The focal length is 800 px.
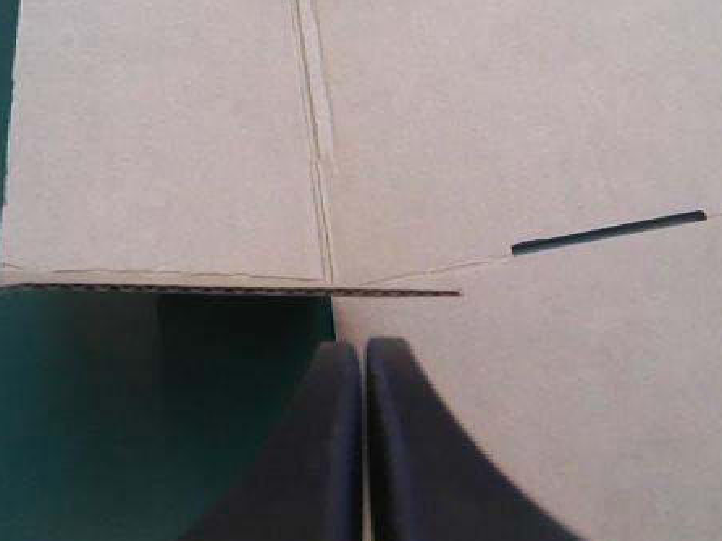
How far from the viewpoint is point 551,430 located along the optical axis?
8.87 inches

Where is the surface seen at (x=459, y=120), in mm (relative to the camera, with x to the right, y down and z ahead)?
(33, -51, 266)

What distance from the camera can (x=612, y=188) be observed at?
0.251m

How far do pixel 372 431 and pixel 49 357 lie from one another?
180mm

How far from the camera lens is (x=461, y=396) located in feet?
0.758

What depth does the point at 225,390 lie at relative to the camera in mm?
241

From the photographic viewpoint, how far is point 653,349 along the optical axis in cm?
22.9

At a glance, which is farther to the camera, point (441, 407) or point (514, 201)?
point (514, 201)

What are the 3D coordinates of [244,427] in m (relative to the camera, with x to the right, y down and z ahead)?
(-0.034, 0.045, 0.236)

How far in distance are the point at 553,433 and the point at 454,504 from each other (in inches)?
6.14

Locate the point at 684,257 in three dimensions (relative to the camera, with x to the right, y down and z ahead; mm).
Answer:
(96, -4, 240)

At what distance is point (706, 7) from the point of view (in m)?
0.274

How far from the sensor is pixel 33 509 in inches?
9.17

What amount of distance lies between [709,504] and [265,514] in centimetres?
17.4

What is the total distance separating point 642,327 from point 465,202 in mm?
63

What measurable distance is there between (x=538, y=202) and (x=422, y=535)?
0.629 feet

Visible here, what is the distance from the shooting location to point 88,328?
0.829ft

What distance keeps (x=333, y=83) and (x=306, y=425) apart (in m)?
0.203

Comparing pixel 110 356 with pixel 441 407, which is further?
pixel 110 356

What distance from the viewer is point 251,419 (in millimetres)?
237
